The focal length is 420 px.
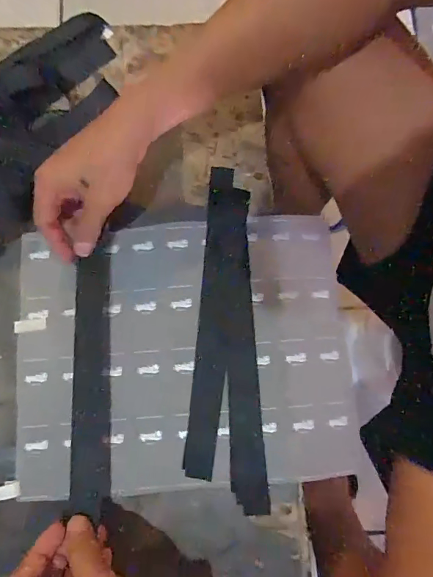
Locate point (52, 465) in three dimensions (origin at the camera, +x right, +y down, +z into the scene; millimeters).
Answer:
(-154, 165, 389)

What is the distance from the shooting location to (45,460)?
1.278ft

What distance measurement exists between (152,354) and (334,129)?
0.320m

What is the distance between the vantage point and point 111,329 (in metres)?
0.415

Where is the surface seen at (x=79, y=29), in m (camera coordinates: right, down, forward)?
(-0.153, -0.289, 0.464)

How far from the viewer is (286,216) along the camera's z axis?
437 millimetres

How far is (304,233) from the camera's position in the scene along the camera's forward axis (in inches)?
17.31

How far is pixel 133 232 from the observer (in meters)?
0.430

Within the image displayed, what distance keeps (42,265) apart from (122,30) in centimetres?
28.0

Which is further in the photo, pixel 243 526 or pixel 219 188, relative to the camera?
pixel 219 188

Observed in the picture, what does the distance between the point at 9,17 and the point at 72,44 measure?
72.0 cm

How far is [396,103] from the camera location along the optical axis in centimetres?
43.1

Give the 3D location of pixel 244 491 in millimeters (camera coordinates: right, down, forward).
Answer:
(26, 186, 381)

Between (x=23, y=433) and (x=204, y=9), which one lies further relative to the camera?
(x=204, y=9)

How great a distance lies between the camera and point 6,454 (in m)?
0.393

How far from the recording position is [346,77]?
41.3cm

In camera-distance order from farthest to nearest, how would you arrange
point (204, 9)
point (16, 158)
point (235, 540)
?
1. point (204, 9)
2. point (16, 158)
3. point (235, 540)

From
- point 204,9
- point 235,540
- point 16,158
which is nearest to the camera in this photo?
point 235,540

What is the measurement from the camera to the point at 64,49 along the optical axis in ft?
1.498

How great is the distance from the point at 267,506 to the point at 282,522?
0.062 feet

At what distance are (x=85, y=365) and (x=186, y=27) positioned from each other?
0.390 m

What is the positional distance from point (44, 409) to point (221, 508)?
19.1 cm

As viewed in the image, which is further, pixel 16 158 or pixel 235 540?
pixel 16 158
